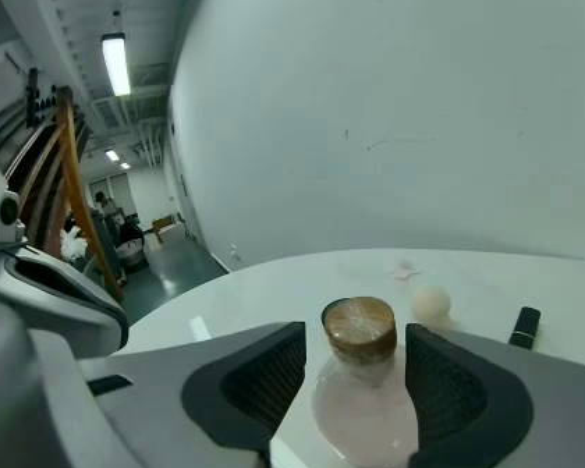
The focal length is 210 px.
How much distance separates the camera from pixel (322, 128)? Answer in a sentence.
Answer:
Pixel (322, 128) sits 46.4 cm from the camera.
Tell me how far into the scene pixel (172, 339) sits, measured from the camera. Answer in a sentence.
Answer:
The distance from the camera to pixel (172, 339) is 28.8 cm.
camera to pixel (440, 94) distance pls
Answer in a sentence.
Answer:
Pixel (440, 94) sits 22.5 cm from the camera.
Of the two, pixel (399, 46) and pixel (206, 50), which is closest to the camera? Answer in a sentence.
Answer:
Between pixel (399, 46) and pixel (206, 50), the one that comes first in depth is pixel (399, 46).
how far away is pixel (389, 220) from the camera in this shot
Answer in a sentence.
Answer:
The distance from the camera to pixel (389, 220) is 38.9 cm.
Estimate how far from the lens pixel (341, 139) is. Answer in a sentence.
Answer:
The distance from the camera to pixel (341, 139) comes out to 42.5 cm.
